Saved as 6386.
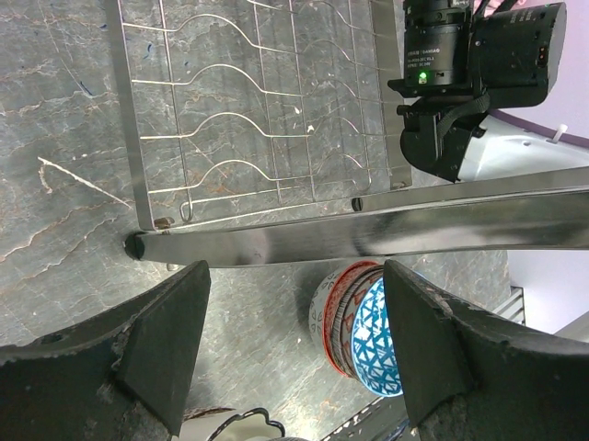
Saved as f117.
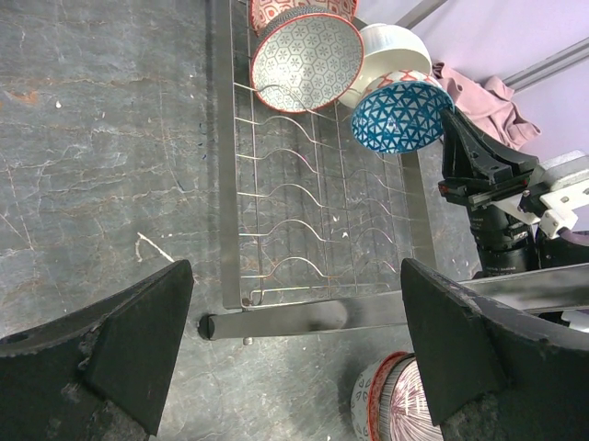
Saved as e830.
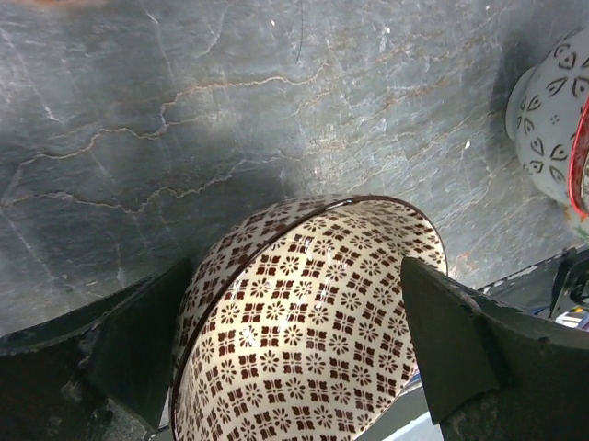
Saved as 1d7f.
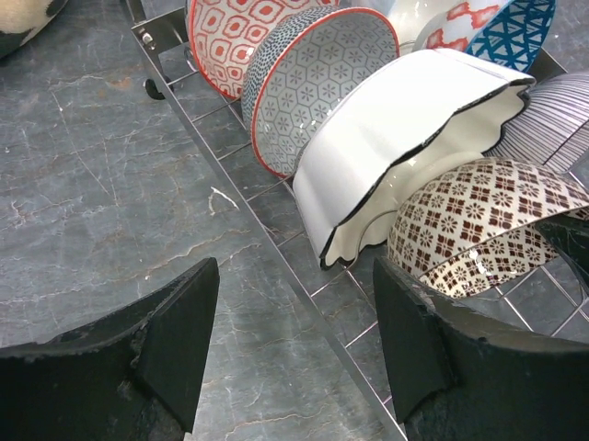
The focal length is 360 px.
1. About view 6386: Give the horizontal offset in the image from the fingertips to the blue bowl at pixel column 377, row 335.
0.069 meters right.
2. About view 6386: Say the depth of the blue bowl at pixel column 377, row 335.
0.306 meters.
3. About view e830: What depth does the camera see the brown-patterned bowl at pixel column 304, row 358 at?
0.169 meters.
